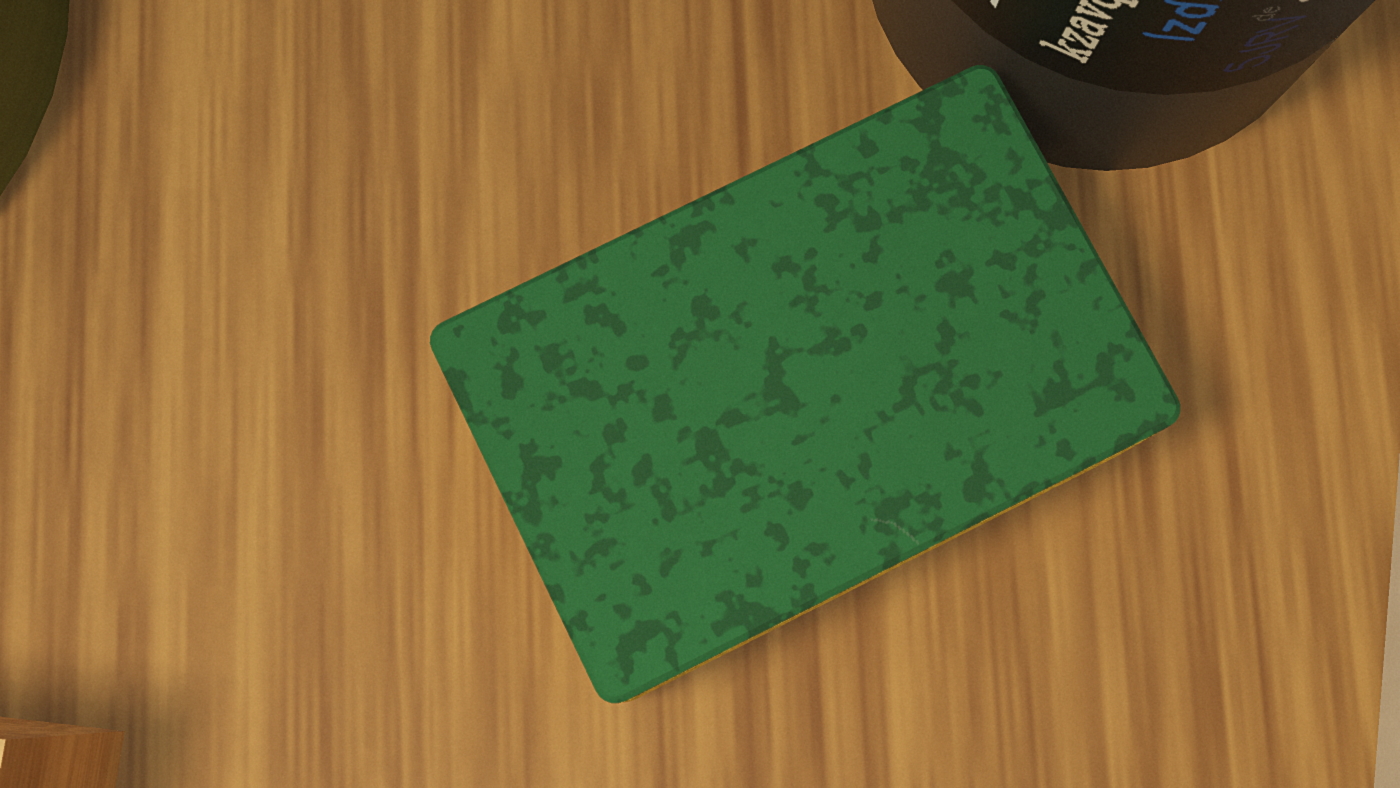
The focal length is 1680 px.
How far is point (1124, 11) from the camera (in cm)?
24.0
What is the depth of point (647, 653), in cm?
25.3
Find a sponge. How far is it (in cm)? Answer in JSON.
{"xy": [801, 382], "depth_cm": 26.0}
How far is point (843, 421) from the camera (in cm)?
25.9
